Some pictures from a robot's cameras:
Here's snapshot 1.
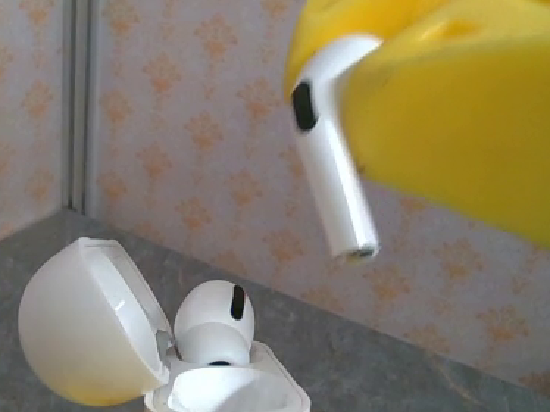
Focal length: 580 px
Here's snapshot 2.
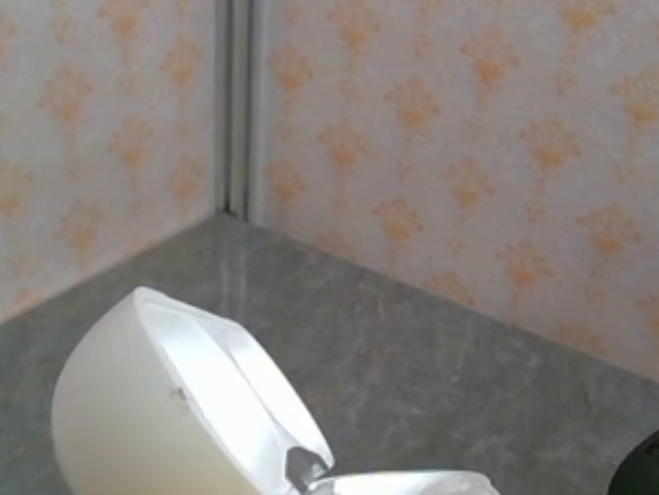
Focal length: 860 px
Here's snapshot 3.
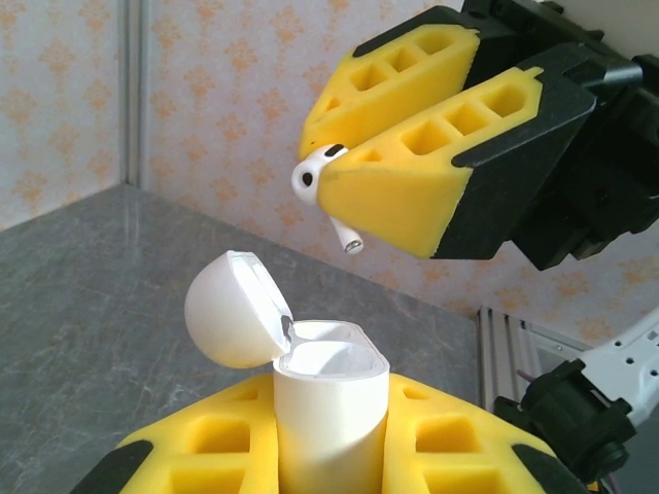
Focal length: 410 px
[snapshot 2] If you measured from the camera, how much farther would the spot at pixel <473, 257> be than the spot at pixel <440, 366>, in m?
0.128
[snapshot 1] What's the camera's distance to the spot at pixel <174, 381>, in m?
0.072
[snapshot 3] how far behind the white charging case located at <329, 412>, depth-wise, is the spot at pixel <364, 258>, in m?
0.688
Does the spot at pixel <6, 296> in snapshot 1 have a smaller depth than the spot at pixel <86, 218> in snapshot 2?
Yes.
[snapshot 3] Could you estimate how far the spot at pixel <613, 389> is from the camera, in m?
0.351
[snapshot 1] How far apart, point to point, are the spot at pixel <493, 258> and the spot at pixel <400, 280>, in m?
0.110
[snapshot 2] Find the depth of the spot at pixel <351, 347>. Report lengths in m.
0.737
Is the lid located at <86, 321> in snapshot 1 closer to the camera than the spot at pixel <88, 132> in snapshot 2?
Yes.
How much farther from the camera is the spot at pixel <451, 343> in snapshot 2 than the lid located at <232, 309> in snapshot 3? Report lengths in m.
0.687
